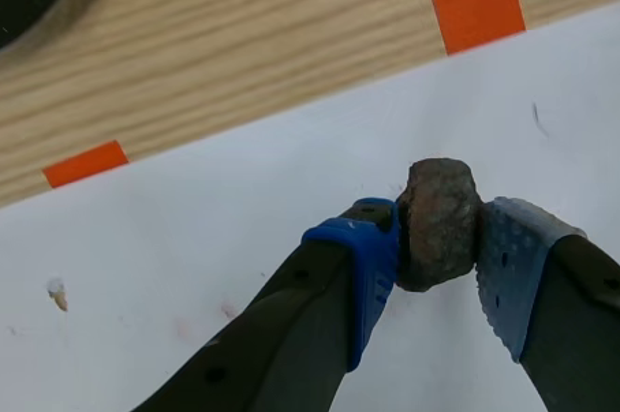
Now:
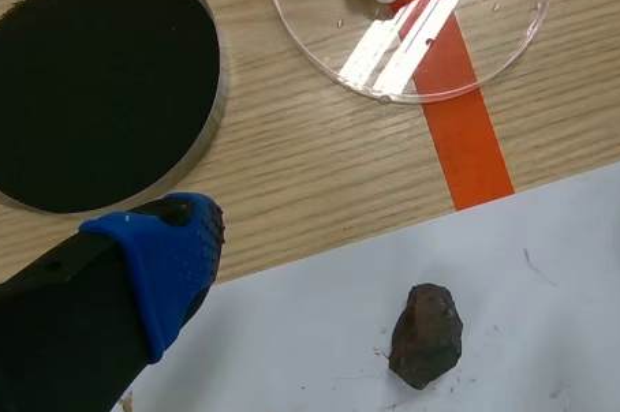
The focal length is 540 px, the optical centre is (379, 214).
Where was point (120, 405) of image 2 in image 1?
[53, 299]
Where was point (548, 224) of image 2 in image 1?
[567, 72]
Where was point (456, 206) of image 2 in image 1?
[448, 50]
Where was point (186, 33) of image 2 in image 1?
out of view
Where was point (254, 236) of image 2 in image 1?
[186, 95]
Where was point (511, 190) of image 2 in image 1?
[522, 26]
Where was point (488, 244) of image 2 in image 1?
[488, 100]
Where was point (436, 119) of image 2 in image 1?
out of view
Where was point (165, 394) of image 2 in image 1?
[102, 288]
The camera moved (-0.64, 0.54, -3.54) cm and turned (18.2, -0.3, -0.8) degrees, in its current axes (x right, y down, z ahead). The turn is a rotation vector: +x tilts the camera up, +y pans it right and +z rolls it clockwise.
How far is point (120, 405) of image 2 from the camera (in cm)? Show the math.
Same point in image 1: (53, 299)
Lens distortion: small
Corrected for the turn = (53, 299) rotated by (-18.2, 0.3, 0.8) degrees = (19, 485)
Shift in x = 19 - 120 = -101 px
Pixels from centre = 19 - 379 = -360 px
Depth = (focal length * move right - pixels from centre * move ahead) / shift = (540 * (-0.64) - (-360) * (-3.54)) / (-101) = (-345.6 - 1274.4) / (-101) = -1620 / (-101) = 16.0 cm
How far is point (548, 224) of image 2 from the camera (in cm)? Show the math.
Same point in image 1: (567, 72)
Lens distortion: small
Corrected for the turn = (567, 72) rotated by (-18.2, 0.3, 0.8) degrees = (565, 249)
Shift in y = 249 - 224 = 25 px
Pixels from centre = 249 - 214 = 35 px
Depth = (focal length * move down - pixels from centre * move ahead) / shift = (540 * 0.54 - 35 * (-3.54)) / 25 = (291.6 - (-123.9)) / 25 = 415.5 / 25 = 16.6 cm
